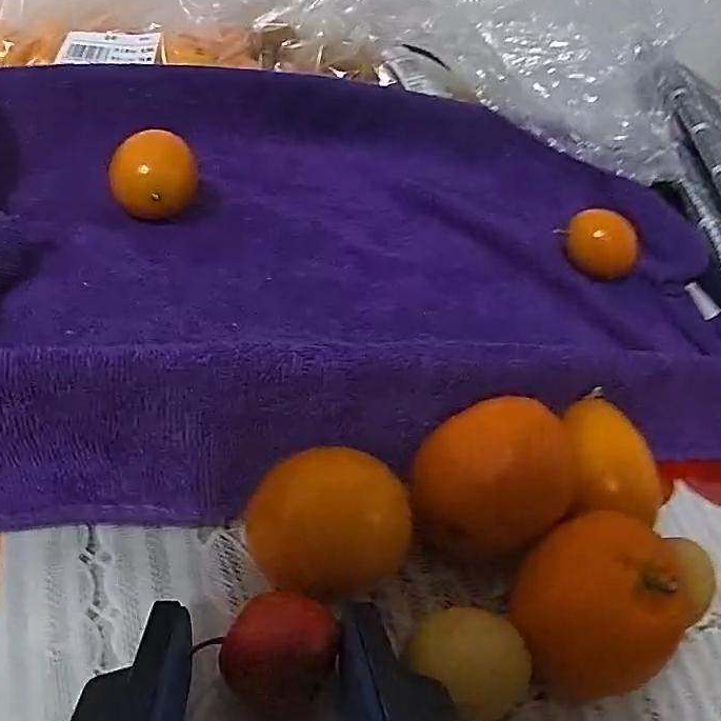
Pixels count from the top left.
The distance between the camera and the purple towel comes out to 0.12 m.
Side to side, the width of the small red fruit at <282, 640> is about 0.02 m.
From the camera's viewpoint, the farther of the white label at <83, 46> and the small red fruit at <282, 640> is the white label.
